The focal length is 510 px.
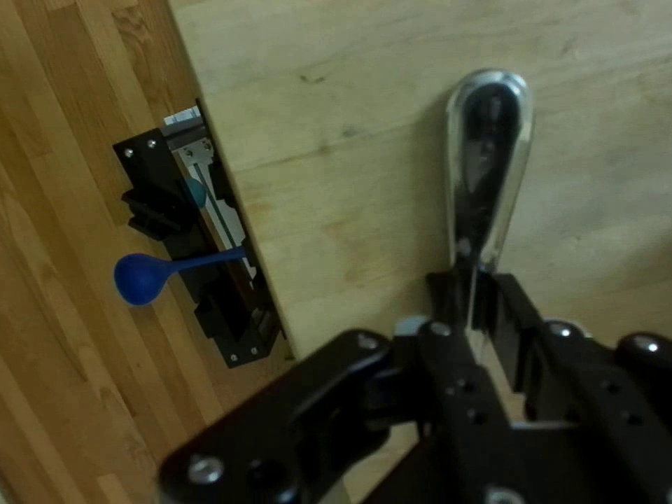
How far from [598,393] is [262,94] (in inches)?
4.56

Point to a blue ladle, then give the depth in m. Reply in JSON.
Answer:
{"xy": [141, 280], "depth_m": 0.831}

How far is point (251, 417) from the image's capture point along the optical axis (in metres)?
0.096

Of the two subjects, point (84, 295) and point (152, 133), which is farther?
point (84, 295)

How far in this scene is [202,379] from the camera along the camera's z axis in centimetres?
124.3

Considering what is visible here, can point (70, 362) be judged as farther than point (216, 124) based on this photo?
Yes

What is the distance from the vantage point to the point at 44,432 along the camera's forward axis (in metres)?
1.326

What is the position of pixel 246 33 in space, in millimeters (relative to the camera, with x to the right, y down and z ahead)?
(-25, -61, 145)

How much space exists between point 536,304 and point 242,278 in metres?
0.736

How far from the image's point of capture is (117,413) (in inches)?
50.85

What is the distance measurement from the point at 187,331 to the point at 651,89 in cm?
117.0

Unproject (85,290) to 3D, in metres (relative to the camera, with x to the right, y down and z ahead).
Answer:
(-0.557, 0.087, 1.191)

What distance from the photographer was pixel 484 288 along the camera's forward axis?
0.516 feet

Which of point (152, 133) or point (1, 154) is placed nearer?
point (152, 133)

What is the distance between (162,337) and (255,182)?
114.0 centimetres

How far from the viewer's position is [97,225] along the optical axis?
1139 mm

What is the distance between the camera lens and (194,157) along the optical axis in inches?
34.18

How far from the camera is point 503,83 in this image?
0.448 ft

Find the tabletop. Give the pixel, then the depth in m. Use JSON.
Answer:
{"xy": [340, 211], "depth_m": 0.160}

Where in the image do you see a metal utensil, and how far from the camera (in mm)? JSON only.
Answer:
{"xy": [490, 146], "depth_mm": 141}
